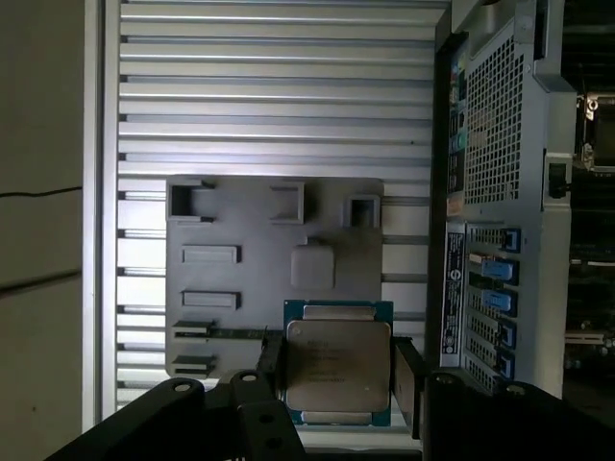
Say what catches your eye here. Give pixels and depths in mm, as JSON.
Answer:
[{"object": "grey fixture plate", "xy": [274, 216], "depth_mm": 381}, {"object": "cpu", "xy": [336, 365], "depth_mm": 155}]

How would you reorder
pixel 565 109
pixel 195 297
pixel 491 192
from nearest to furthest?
pixel 565 109, pixel 491 192, pixel 195 297

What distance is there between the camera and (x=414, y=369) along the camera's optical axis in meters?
0.127

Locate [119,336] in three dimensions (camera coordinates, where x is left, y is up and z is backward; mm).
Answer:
(198, -106, -395)

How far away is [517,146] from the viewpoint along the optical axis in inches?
9.55

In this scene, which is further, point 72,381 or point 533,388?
point 72,381

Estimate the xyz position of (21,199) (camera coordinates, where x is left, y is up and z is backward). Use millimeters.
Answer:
(929, 116, -1217)

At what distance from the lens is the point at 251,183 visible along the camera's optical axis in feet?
1.253

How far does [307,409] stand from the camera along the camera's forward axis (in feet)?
0.513

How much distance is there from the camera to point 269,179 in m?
0.382

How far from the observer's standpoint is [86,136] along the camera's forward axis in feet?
1.269

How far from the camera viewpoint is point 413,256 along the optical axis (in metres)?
0.388

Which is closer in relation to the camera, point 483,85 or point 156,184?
point 483,85

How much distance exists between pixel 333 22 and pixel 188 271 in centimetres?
29.0

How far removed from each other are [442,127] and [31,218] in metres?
1.340

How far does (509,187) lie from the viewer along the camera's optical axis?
9.86 inches

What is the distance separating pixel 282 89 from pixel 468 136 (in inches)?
7.28

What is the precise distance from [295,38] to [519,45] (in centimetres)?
21.9
